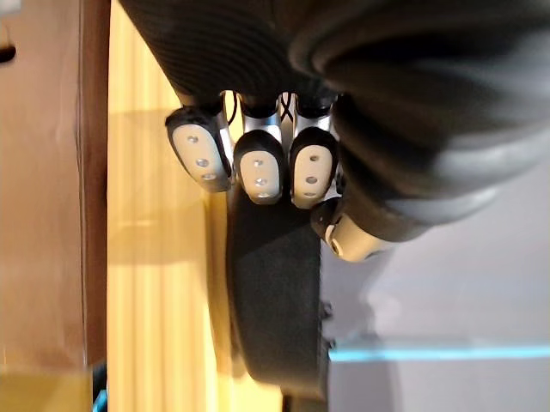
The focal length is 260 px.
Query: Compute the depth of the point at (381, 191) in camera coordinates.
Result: around 6 centimetres
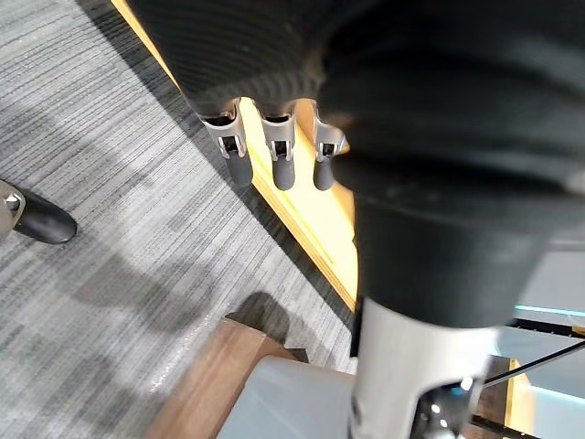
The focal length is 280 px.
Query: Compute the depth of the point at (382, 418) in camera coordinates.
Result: around 7 centimetres
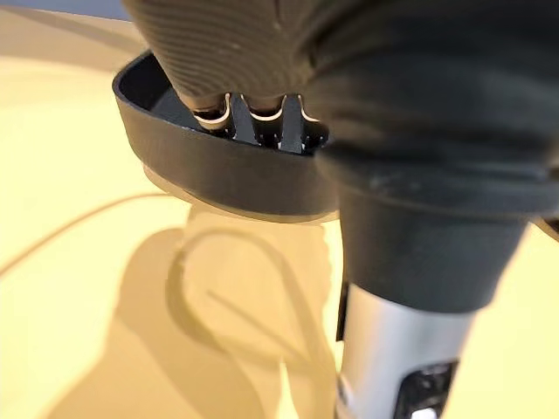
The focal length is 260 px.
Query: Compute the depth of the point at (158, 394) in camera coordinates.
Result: around 9 centimetres
